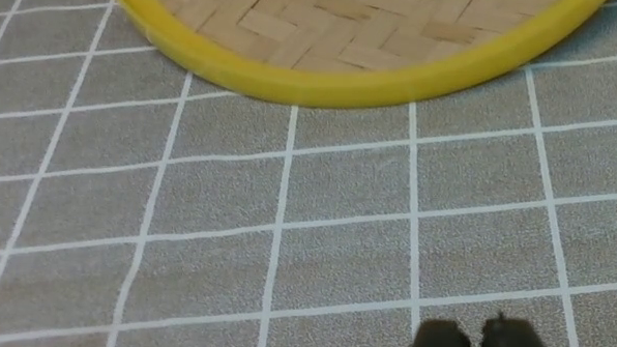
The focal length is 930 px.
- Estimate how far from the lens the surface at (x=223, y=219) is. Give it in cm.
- Roughly 34.3 centimeters from the viewpoint.
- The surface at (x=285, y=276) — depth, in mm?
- It's about 317 millimeters away.
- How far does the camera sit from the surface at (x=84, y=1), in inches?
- Maybe 18.6 inches.
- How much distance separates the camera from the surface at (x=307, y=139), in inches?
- I'd say 14.4 inches.
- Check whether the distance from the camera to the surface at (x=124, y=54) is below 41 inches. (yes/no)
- yes
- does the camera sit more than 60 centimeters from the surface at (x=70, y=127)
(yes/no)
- no
